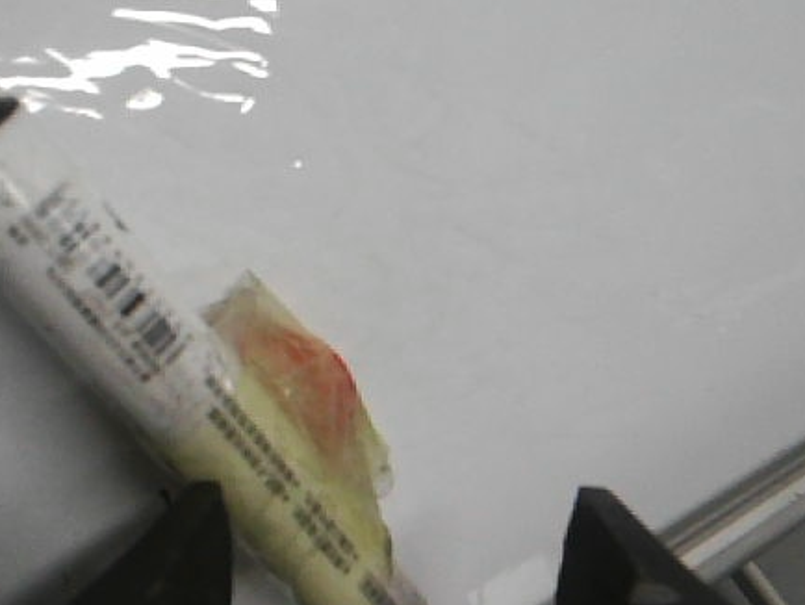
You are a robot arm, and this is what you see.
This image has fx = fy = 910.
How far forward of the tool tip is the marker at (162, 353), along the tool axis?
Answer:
Around 6 millimeters forward.
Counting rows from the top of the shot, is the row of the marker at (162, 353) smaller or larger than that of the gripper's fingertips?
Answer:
The row number is smaller for the marker at (162, 353).
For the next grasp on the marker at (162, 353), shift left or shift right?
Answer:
I'm going with left.
